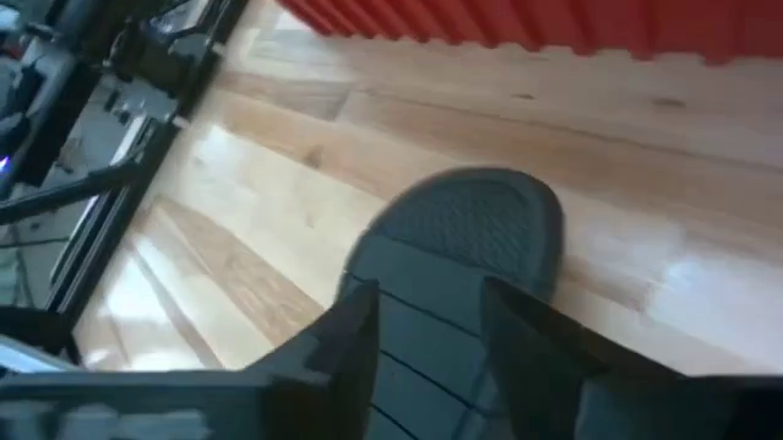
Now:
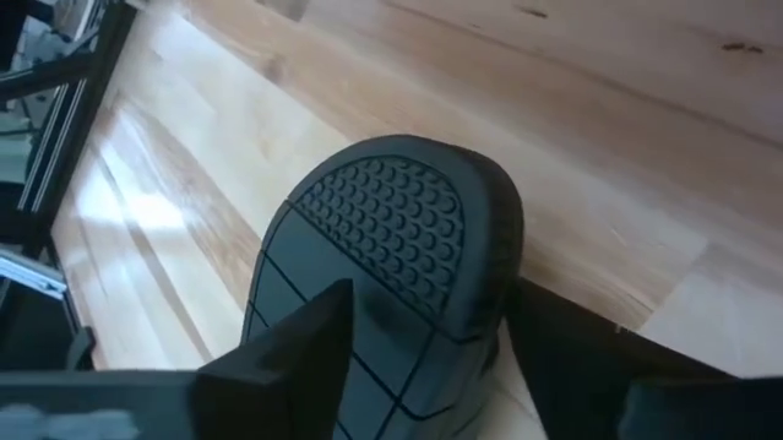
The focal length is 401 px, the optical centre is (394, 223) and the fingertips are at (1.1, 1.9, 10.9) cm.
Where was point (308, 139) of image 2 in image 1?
[349, 206]
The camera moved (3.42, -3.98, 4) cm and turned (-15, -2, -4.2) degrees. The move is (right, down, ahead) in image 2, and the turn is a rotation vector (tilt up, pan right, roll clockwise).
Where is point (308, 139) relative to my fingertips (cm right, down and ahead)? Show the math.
Match in image 1: (349, 206)
Lens distortion: small
With the camera's turn undone = (349, 206) rotated by (15, 2, 4.2) degrees = (367, 94)
Parallax in x = 367 - 308 = 59 px
Pixels from centre = 367 - 394 = -27 px
Depth = (focal length * move right - pixels from centre * move ahead) / parallax = (401 * 3.42 - (-27) * 4) / 59 = (1371.42 - (-108)) / 59 = 1479.42 / 59 = 25.1 cm
Right of the camera = (x - centre x) * depth / focal length = (308 - 394) * 25.1 / 401 = -5.4 cm
Down from the camera = (y - centre y) * depth / focal length = (139 - 223) * 25.1 / 401 = -5.3 cm
From the fingertips = (right, down, depth) - fingertips = (-5.4, -5.3, 25.1) - (1.1, 1.9, 10.9) = (-6.5, -7.2, 14.2) cm
Between the fingers? no
